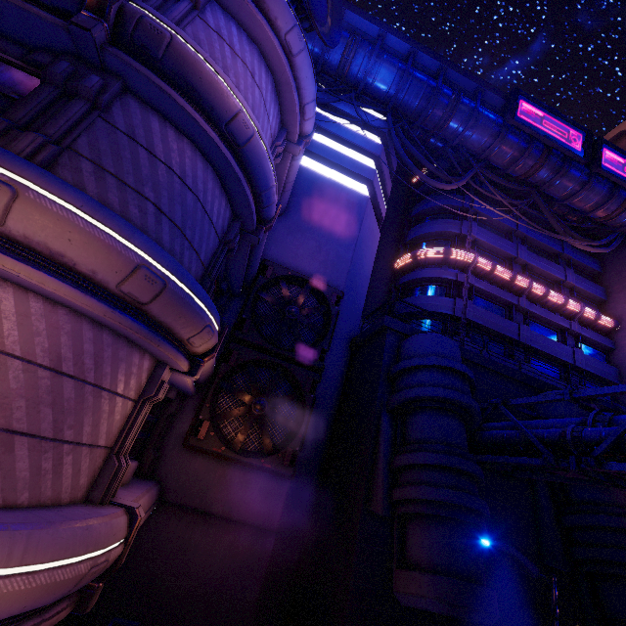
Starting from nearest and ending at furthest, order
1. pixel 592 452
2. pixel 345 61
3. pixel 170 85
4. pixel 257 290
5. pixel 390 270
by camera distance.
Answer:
pixel 170 85 < pixel 592 452 < pixel 257 290 < pixel 345 61 < pixel 390 270

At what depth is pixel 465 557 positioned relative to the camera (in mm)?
8281

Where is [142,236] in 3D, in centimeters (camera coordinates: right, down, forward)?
(-309, -139, 567)

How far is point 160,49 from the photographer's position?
6492mm

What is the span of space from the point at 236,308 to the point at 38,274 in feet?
31.3

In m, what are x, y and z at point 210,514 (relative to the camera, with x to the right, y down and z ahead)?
(-3.67, 7.21, 11.23)

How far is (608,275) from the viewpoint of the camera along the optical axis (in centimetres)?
2792

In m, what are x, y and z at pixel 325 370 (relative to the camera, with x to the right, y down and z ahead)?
(0.58, 2.70, 14.74)

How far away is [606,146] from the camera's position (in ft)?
79.0

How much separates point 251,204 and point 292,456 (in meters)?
9.67

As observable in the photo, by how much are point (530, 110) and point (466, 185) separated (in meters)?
6.49

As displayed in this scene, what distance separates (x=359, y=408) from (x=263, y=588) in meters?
7.21

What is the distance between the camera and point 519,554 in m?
7.11

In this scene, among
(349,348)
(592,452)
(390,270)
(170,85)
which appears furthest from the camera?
(390,270)

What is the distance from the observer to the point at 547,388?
609 inches

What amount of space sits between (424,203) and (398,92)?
9.43 m

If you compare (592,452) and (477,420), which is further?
(477,420)

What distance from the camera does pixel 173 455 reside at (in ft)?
37.7

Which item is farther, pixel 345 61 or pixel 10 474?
pixel 345 61

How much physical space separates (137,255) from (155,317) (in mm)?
1291

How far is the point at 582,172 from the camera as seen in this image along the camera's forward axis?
23719 mm

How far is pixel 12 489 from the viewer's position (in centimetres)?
478

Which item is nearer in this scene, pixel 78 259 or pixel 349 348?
pixel 78 259
